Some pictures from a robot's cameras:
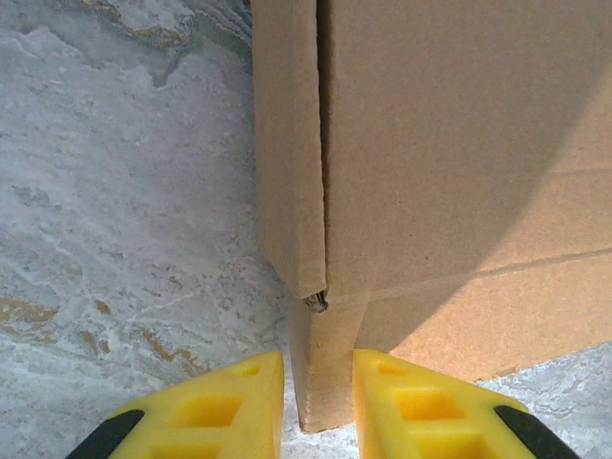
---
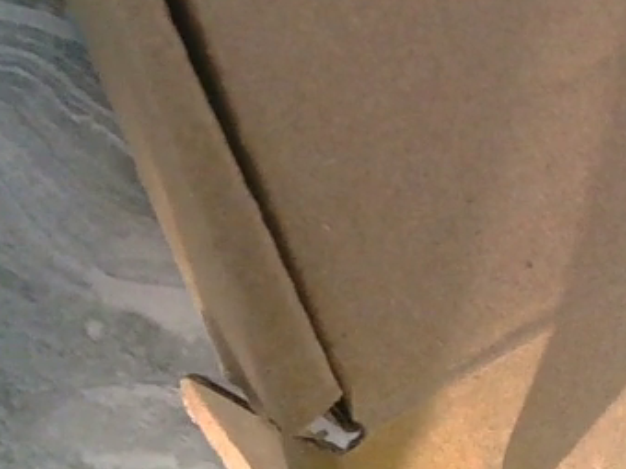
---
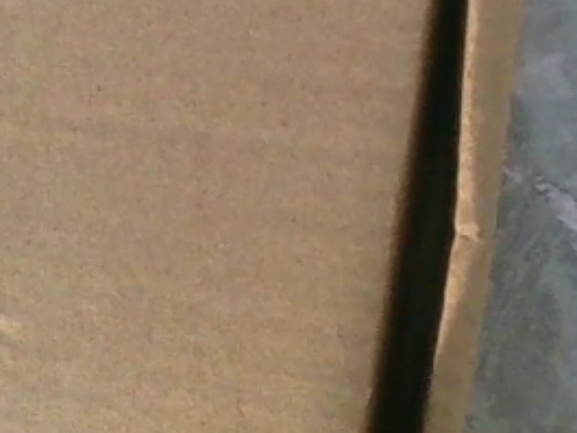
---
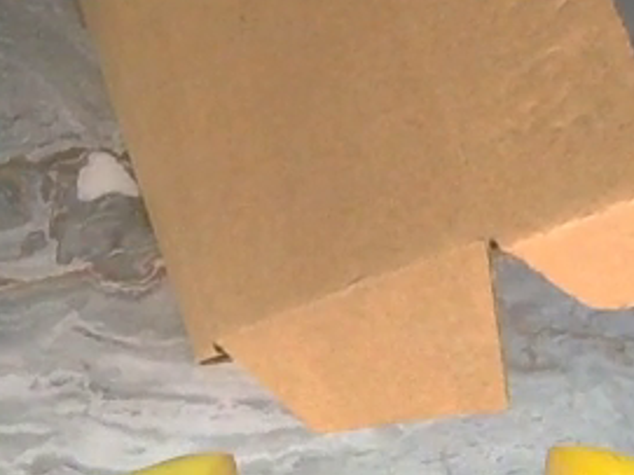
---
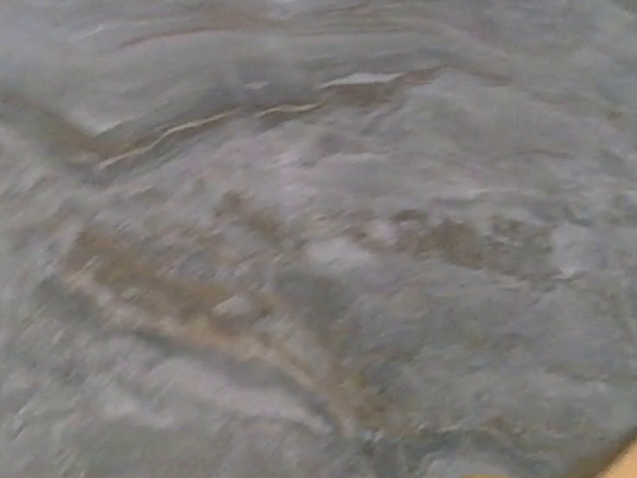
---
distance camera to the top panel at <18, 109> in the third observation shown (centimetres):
11.9
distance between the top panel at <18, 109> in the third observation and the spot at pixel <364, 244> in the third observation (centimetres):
5.3
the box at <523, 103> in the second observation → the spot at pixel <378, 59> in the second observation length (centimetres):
2.0
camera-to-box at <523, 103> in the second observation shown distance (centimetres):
8.4
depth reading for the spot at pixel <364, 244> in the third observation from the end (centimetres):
10.2
